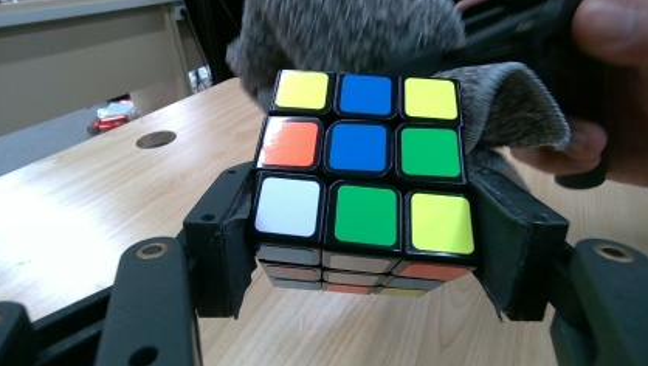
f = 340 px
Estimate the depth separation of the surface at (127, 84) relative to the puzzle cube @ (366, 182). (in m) 1.470
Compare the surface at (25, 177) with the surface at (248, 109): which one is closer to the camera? surface at (25, 177)
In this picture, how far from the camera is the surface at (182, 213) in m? 0.301
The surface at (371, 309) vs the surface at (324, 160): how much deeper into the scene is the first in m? 0.125
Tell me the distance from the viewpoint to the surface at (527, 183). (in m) 0.324
